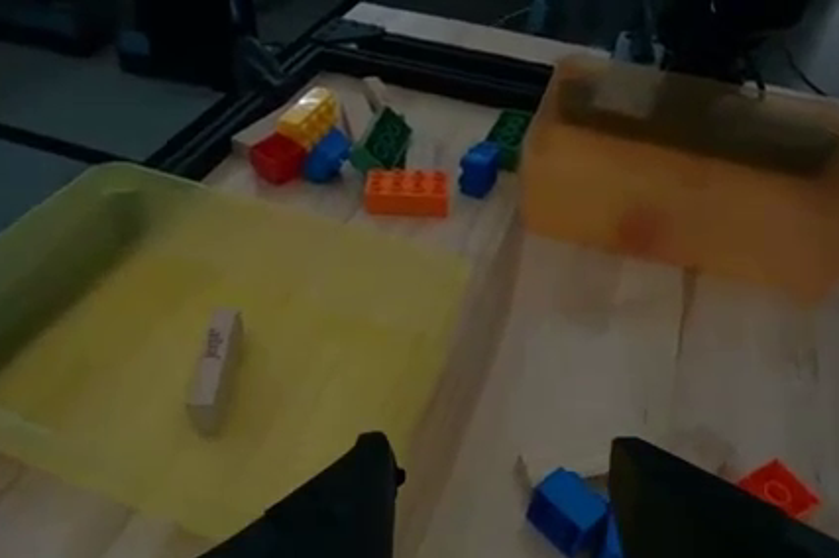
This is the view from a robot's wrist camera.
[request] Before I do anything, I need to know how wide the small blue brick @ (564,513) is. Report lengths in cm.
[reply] ~3.7 cm
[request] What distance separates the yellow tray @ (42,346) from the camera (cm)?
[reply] ~38.6 cm
